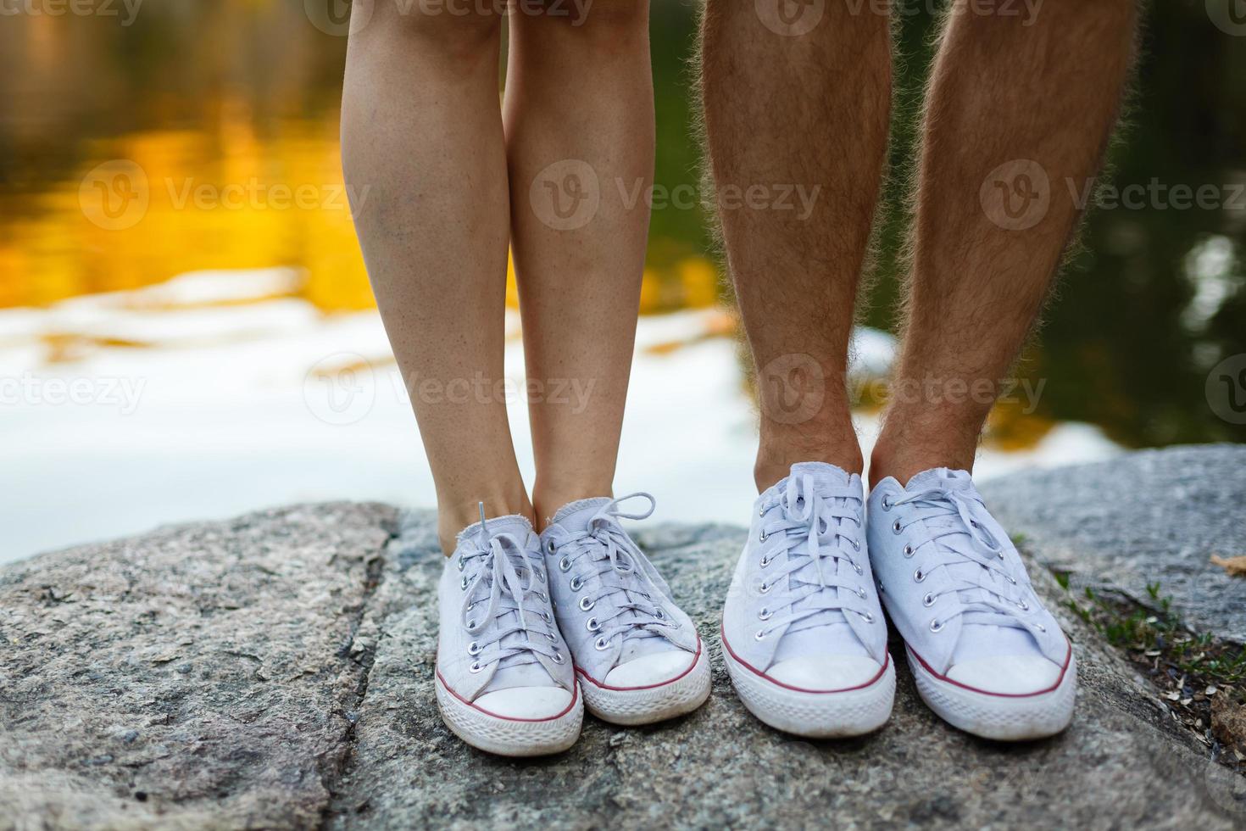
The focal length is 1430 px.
Q1. how far between the canvas sneaker upper at pixel [961, 587] and the white rubber toe cap at pixel [825, 672]
A1. 0.112 m

Q2. how far between the white sneaker at pixel [810, 612] and the spot at pixel [805, 311]
A2. 0.215 m

Q3. how far between the spot at pixel [519, 219] and the spot at pixel [991, 25]
A3. 0.348 m

Q4. At what distance from the camera does the white sneaker at pixel [810, 612] appear?
A4. 0.917 m

Q5. Estimate depth: the white rubber toe cap at pixel [825, 672].
A5. 0.885 m

